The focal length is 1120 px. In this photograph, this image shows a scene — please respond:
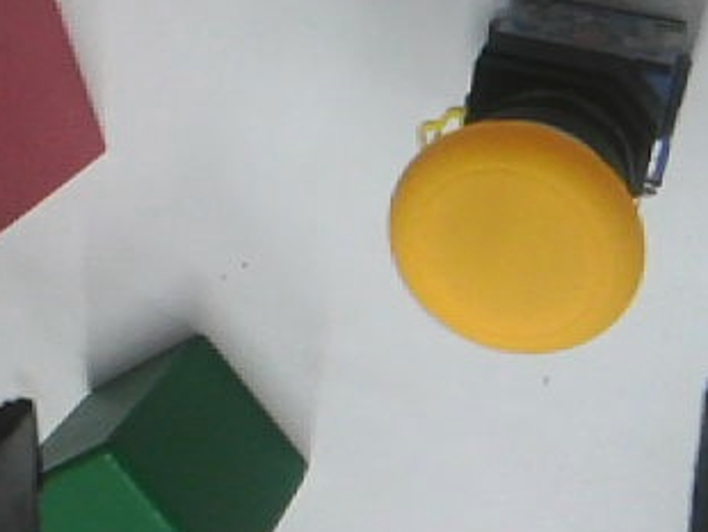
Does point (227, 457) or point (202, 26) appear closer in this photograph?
point (202, 26)

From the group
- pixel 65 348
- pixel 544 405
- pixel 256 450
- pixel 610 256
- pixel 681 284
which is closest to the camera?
pixel 610 256

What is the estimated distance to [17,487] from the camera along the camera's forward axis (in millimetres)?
106

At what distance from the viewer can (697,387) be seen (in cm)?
24.9

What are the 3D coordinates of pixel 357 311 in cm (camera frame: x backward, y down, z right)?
(-27.1, 1.1, 0.1)

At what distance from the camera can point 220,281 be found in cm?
28.1

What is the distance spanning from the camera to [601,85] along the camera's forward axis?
17.6cm

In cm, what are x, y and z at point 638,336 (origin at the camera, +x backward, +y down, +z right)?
(-24.8, 1.6, 6.3)

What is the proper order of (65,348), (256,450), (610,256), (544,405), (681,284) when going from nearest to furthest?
1. (610,256)
2. (681,284)
3. (544,405)
4. (256,450)
5. (65,348)

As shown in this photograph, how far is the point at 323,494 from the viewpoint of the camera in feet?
1.007

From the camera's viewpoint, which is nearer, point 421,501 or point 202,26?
point 202,26

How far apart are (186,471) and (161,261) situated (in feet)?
0.174

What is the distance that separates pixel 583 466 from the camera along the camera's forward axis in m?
0.272

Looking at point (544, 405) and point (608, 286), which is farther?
point (544, 405)

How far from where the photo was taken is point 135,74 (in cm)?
25.8

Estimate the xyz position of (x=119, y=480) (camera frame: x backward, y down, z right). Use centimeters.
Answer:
(-25.6, 4.8, -5.3)

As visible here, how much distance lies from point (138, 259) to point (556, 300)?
0.150 meters

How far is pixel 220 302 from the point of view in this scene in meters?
0.285

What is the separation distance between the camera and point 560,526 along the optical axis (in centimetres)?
28.4

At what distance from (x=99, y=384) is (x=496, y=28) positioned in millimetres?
172

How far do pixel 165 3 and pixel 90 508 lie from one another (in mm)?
117

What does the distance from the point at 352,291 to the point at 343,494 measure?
66 millimetres

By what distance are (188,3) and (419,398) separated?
11.0 cm
